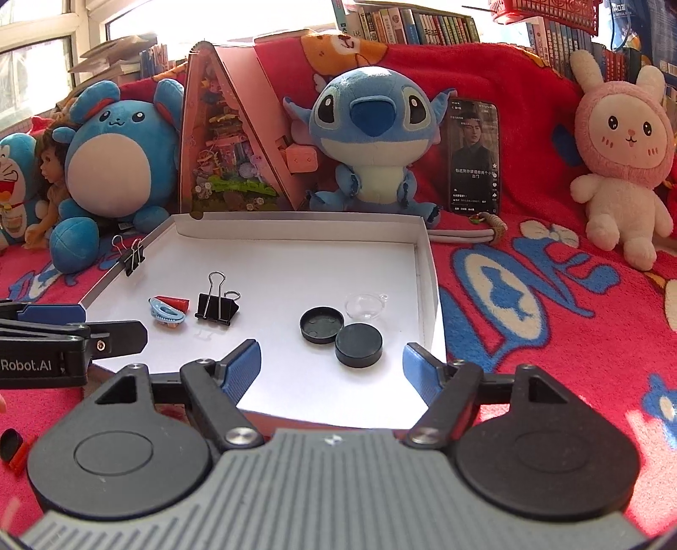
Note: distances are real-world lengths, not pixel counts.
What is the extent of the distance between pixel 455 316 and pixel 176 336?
0.750 ft

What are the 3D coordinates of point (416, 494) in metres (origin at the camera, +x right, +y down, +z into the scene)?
(0.013, 0.036, 0.040)

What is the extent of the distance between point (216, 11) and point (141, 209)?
0.519 m

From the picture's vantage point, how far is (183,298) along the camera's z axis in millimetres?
270

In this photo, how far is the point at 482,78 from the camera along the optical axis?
347 mm

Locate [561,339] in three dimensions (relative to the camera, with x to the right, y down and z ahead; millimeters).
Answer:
(186, 57, 205)

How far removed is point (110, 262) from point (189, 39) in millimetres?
459

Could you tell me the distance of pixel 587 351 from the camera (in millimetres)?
189

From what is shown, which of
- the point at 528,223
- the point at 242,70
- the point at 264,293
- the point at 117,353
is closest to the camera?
the point at 117,353

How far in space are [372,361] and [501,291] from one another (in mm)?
141

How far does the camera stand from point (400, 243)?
0.326m

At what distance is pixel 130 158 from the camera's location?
0.336 meters

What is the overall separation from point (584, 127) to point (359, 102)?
31.4 cm

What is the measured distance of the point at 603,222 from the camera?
28.8 cm

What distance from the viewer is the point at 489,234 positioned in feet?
1.040

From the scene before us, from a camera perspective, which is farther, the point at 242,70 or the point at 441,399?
the point at 242,70

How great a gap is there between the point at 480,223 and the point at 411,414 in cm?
28.0

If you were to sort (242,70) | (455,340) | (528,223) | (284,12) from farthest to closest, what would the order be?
(284,12) > (528,223) > (242,70) > (455,340)

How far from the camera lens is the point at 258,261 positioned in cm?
31.5

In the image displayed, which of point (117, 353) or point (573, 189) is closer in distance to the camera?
point (117, 353)

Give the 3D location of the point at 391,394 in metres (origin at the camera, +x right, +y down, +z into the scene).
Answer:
(0.036, 0.080, 0.189)

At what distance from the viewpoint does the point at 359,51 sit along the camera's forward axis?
1.199 ft

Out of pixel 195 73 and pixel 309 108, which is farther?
pixel 309 108
